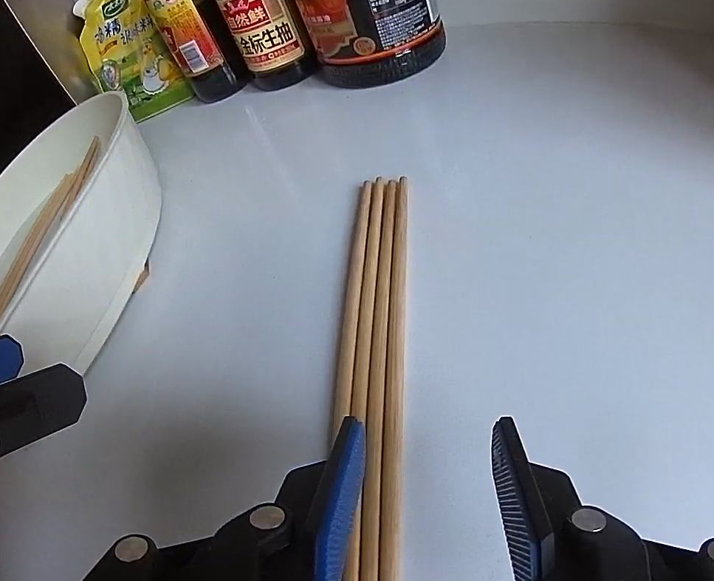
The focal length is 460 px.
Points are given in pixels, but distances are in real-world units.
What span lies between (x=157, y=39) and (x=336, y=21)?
0.229m

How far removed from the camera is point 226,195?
29.4 cm

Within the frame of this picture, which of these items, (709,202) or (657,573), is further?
(709,202)

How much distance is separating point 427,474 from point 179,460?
0.118 m

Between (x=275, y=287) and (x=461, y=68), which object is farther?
(x=461, y=68)

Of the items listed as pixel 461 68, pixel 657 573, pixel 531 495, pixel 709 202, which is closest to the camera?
pixel 657 573

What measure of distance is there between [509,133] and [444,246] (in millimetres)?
91

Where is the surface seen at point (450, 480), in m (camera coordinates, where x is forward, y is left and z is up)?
(0.151, -0.032, -0.069)

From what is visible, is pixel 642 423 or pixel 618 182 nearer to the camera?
pixel 642 423

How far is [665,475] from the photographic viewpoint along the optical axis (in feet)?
0.406

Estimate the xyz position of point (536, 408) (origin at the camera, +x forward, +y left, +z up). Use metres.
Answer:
(0.155, -0.066, -0.044)

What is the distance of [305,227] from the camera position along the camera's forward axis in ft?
0.817

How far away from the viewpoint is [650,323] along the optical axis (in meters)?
0.157

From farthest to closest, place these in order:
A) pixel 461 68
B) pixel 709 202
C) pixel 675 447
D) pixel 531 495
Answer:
pixel 461 68 → pixel 709 202 → pixel 675 447 → pixel 531 495

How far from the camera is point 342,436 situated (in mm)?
111

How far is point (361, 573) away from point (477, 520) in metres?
0.046

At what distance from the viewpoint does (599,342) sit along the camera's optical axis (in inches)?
6.31

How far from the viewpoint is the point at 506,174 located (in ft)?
0.740

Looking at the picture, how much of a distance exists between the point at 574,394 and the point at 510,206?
100 millimetres

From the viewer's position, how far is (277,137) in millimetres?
314

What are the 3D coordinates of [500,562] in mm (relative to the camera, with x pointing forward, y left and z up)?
(129, -46, -93)

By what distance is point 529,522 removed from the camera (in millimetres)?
71

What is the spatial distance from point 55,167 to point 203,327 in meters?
0.296
